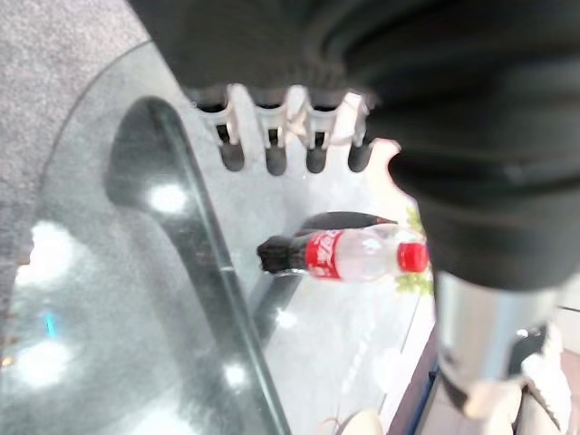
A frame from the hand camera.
Q1. What distance separates the spot at pixel (110, 116) from the camera (centimeters)? A rough figure will do. Reply in plain English.
A1. 32 centimetres from the camera.

Q2. Depth order question: does the spot at pixel (222, 300) come after the spot at pixel (335, 200) going away from the camera? True or false?
A2. false

Q3. Looking at this photo, what's the depth of the spot at pixel (201, 233) (centimeters)? A rough figure will do. Reply in plain English.
A3. It's 39 centimetres away.

Q4. Guess how far the spot at pixel (271, 346) is from the lens. [centimeters] A rough figure will do. Reply in plain English.
A4. 46 centimetres, roughly.

Q5. Camera-to-spot at pixel (363, 240) range (centimeters)? A rough figure will do. Reply in plain English.
A5. The spot at pixel (363, 240) sits about 32 centimetres away.

Q6. dist the spot at pixel (363, 240) to the spot at pixel (110, 116) (centimeters)? A rough figure will do. Reply in plain English.
A6. 32 centimetres or so.

Q7. Is the spot at pixel (204, 165) less than 20 centimetres out from the lens? True or false?
A7. false

